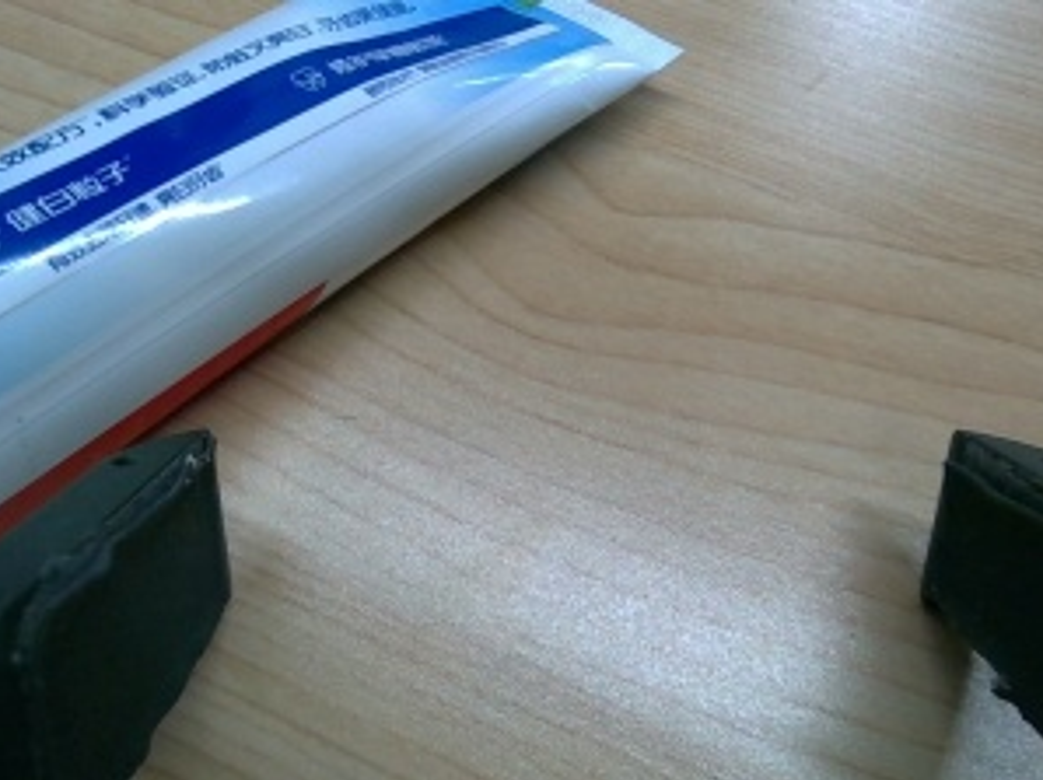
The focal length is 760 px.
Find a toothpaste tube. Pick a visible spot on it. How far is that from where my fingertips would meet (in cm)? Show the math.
Where the fingertips would meet: pixel (566, 463), depth ≈ 11.2 cm
Toothpaste tube: pixel (19, 316), depth ≈ 8.6 cm
Ahead = object depth − fingertip depth = 8.6 − 11.2 = -2.6 cm
Right of the fingertips ≈ -6.4 cm
Down from the fingertips ≈ -1.8 cm
Distance = √(ahead² + right² + down²) = √((-2.6)² + (-6.4)² + (-1.8)²) = 7.1 cm
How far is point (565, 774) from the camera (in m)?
0.090
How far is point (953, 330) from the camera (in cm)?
11.8
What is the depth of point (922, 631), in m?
0.097
